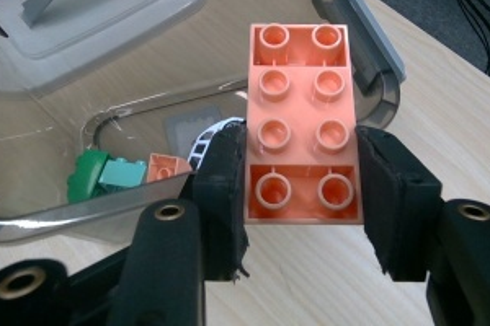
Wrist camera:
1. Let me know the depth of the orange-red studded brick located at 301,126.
Approximately 11.5cm
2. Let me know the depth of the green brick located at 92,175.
Approximately 26.2cm
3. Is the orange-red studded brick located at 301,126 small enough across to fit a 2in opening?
Yes
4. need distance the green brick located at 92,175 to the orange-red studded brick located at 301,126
Approximately 20.7cm
